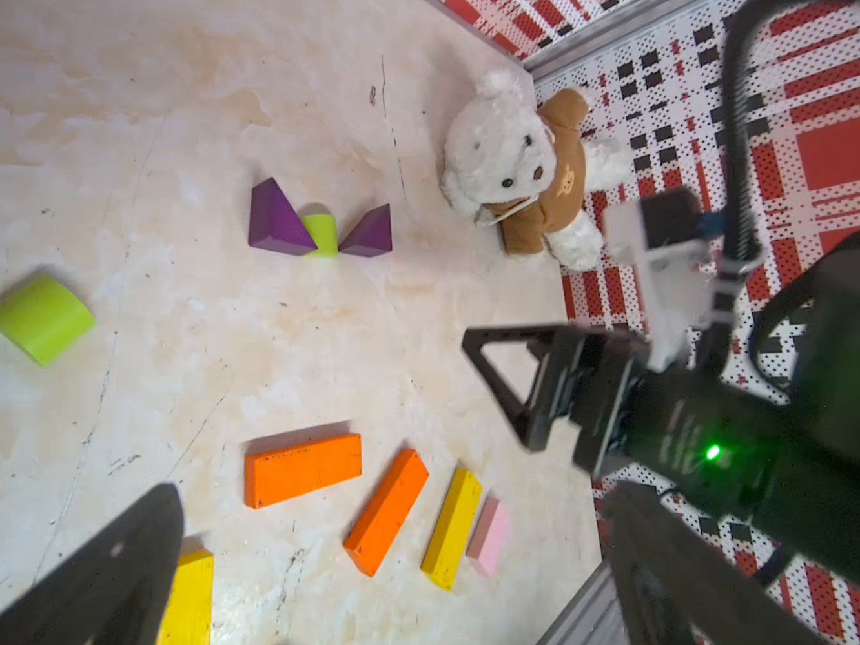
Prompt: If the lime-green block at (44, 317) is to end up where the plush bear at (522, 172) is now, must it go right or left in the camera view?
Response: Right.

Prompt: Is it false that the plush bear at (522, 172) is closer to the camera than the orange bar at (285, 473)?
Response: Yes.

Prompt: Suppose a calibration error shifted a marker from the lime-green block at (44, 317) to the orange bar at (285, 473). In which direction is the shift, left or right?
Response: Right.

Prompt: If this photo were mirrored by mistake, on which side of the orange bar at (285, 473) would the plush bear at (522, 172) appear, right or left?
Response: Left.

Prompt: If a portrait-mode effect kept the foreground crisp and blurred the background, which of the lime-green block at (44, 317) or the plush bear at (522, 172) would end up sharper?
Response: The lime-green block.

